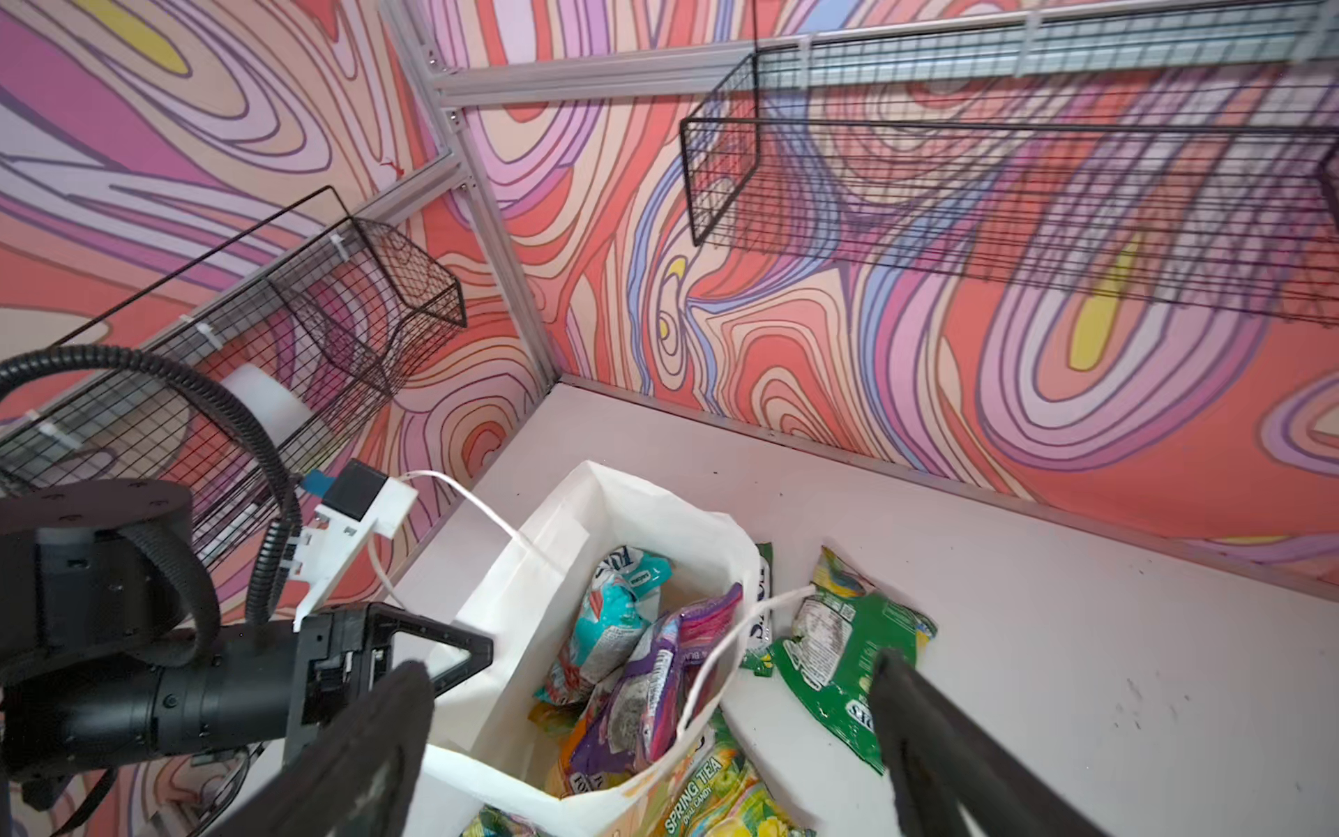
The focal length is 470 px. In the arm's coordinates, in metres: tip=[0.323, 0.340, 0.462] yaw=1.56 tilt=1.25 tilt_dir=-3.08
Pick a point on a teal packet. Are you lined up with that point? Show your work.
Teal packet: pixel (616, 616)
Going straight down, the gripper lands: below the image
Error right in the image ≈ -0.073 m
Error up in the image ≈ 0.131 m
Image right, in the arm's axes = (cos(yaw), sin(yaw)) = (cos(1.56), sin(1.56)) = (0.011, 1.000)
Image up, in the arm's axes = (-sin(yaw), cos(yaw)) = (-1.000, 0.011)
Move = error right × image right + error up × image up = -0.073 × (0.011, 1.000) + 0.131 × (-1.000, 0.011) = (-0.132, -0.072) m
New position = tip + move = (0.323, 0.340) + (-0.132, -0.072) = (0.191, 0.268) m
Distance to move = √((-0.132)² + (-0.072)²) = 0.150 m
Lined up (within 0.02 m)? 0.150 ≥ 0.02, so no
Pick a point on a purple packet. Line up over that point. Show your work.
Purple packet: pixel (653, 696)
Going straight down, the gripper lands: below the image
Error right in the image ≈ -0.034 m
Error up in the image ≈ 0.057 m
Image right, in the arm's axes = (cos(yaw), sin(yaw)) = (cos(1.56), sin(1.56)) = (0.011, 1.000)
Image up, in the arm's axes = (-sin(yaw), cos(yaw)) = (-1.000, 0.011)
Move = error right × image right + error up × image up = -0.034 × (0.011, 1.000) + 0.057 × (-1.000, 0.011) = (-0.057, -0.033) m
New position = tip + move = (0.323, 0.340) + (-0.057, -0.033) = (0.266, 0.307) m
Distance to move = √((-0.057)² + (-0.033)²) = 0.066 m
Lined up before the move (within 0.02 m)? 0.066 ≥ 0.02, so no
